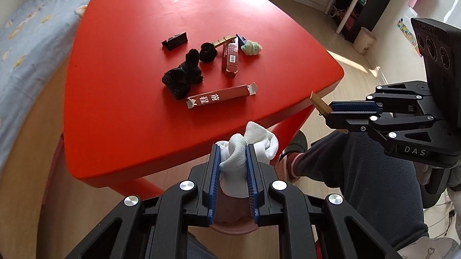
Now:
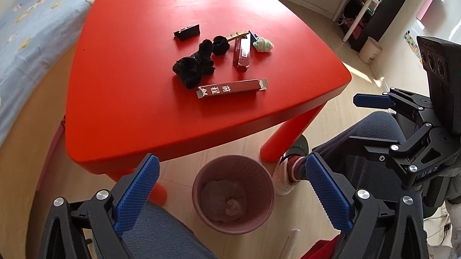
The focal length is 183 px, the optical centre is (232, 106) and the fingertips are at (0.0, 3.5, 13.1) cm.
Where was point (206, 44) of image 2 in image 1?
[192, 53]
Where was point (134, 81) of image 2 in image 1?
[125, 95]
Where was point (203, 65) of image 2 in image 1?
[191, 75]
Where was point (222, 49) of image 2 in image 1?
[210, 56]
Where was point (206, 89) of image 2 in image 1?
[195, 99]
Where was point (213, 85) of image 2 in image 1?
[202, 95]
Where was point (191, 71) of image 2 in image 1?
[179, 82]
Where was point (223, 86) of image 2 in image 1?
[212, 94]
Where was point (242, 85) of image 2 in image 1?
[231, 92]
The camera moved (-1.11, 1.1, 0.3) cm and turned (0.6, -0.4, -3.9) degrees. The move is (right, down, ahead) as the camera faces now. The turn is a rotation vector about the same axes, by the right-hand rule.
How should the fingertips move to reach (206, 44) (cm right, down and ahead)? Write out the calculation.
Same point in image 1: (192, 53)
Lens distortion: small
Without the rotation = (192, 53) rotated by (-0.6, 0.4, 3.9) degrees = (197, 53)
Shift in x = 197 - 206 = -9 px, too small to triangulate
Depth ≈ 22.2 cm
Right of the camera ≈ -3.4 cm
Down from the camera ≈ -7.9 cm
Offset = (right, down, depth) - fingertips = (-3.4, -7.9, 22.2) - (0.0, 3.5, 13.1) = (-3.4, -11.4, 9.1) cm
Would the fingertips close on that exact spot? no
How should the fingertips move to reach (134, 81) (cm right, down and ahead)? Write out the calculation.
Same point in image 1: (125, 95)
Lens distortion: too large to triangulate
Depth ≈ 21.6 cm
Right of the camera ≈ -13.1 cm
Down from the camera ≈ -3.3 cm
Offset = (right, down, depth) - fingertips = (-13.1, -3.3, 21.6) - (0.0, 3.5, 13.1) = (-13.1, -6.8, 8.5) cm
Would the fingertips close on that exact spot? no
